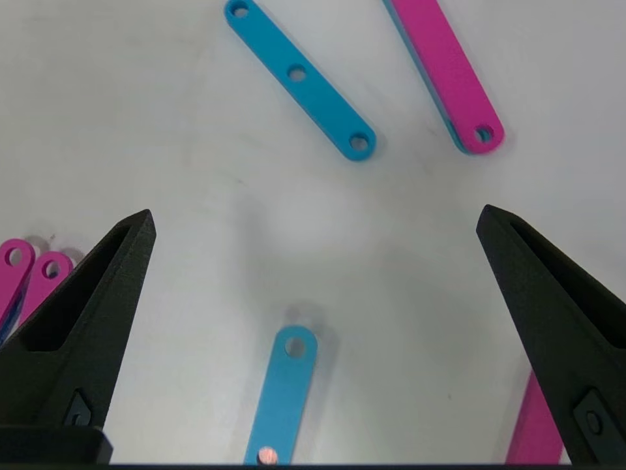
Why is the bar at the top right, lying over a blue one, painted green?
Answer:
It isn't green; the bar lying over the blue one at the top right is pink.
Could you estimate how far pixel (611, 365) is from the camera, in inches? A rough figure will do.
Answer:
3
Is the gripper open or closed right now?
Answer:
It's open.
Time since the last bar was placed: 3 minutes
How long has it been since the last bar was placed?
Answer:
It has been 3 minutes since the last bar was placed.
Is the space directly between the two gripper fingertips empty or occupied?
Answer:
Empty
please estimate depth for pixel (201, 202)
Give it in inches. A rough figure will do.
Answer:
9
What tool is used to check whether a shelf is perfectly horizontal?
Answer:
A spirit level
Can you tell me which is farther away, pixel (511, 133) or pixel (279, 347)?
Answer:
pixel (511, 133)
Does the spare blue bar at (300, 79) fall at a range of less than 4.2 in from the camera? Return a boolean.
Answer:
false
